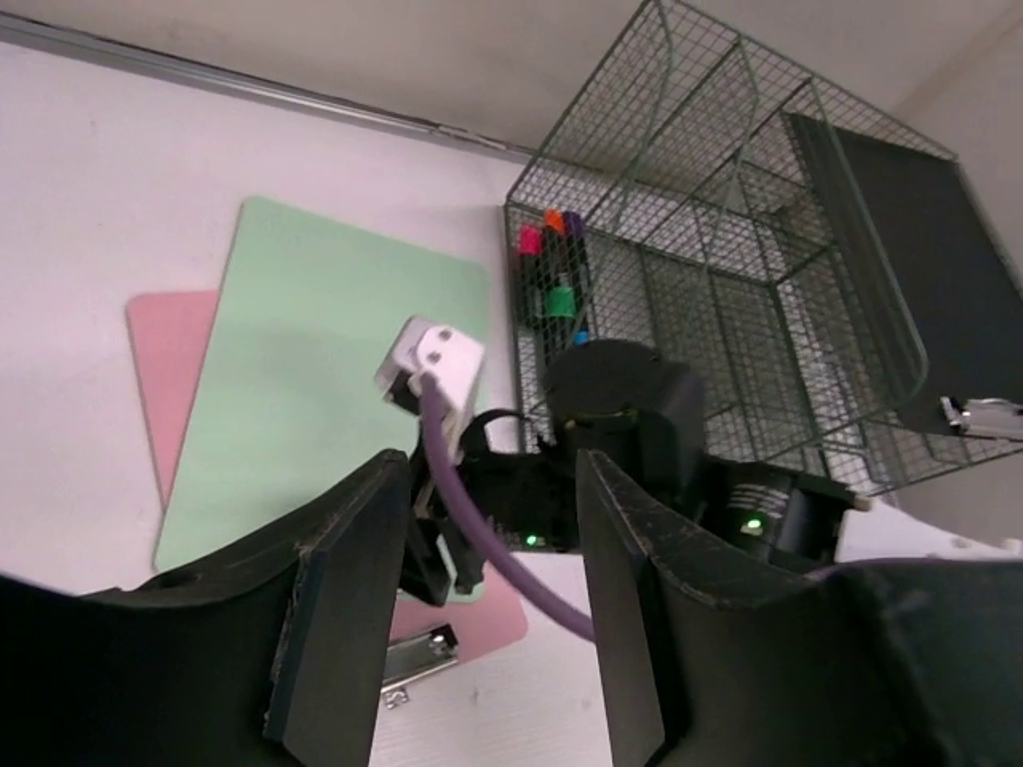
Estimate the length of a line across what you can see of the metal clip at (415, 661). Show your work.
True size: about 2.9 cm
Edge pixels: (398, 640), (426, 675)
Apparent size = sqrt((426 - 398)^2 + (675 - 640)^2) = 45 px
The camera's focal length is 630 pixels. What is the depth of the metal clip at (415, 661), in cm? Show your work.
Distance = focal length * true size / apparent size = 630 * 2.9 / 45 = 40.6 cm
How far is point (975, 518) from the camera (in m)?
0.716
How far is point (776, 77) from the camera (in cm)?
69.2
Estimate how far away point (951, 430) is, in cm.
43.8
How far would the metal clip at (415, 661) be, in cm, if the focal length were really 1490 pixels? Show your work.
Distance = focal length * true size / apparent size = 1490 * 2.9 / 45 = 96.0 cm
